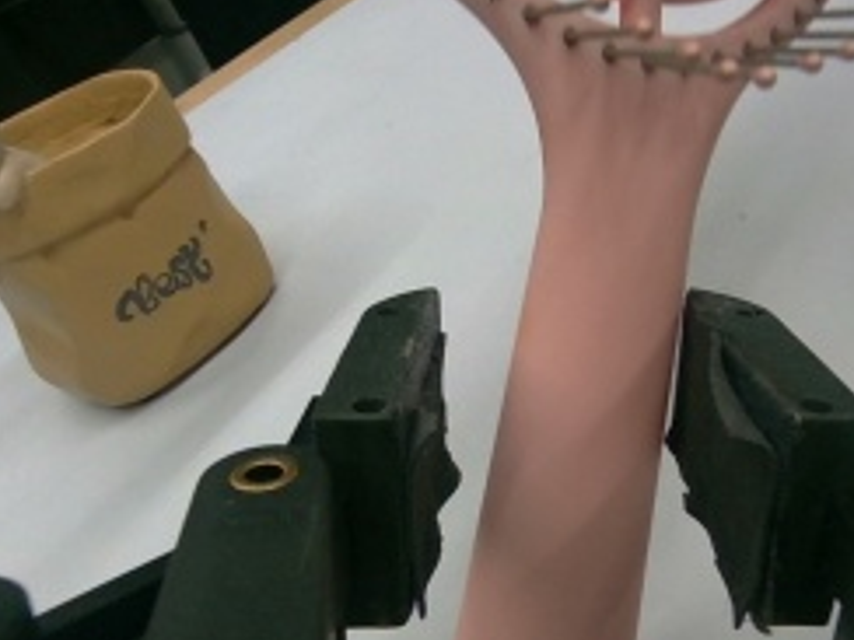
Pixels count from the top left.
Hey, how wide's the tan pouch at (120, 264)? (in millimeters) 71mm
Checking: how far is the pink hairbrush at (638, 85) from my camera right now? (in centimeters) 9.1cm
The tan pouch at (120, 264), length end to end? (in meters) 0.100m
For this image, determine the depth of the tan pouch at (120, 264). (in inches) 8.7in
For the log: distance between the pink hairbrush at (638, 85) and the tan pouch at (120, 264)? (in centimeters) 18.4cm
